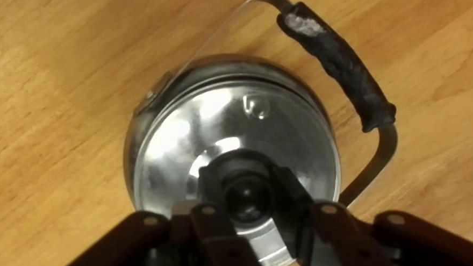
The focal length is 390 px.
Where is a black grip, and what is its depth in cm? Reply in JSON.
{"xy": [303, 26], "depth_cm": 18.2}
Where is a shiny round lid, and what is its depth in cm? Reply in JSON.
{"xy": [232, 115], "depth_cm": 17.2}
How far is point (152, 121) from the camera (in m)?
0.176
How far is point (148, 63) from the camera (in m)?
0.246
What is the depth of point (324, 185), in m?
0.184
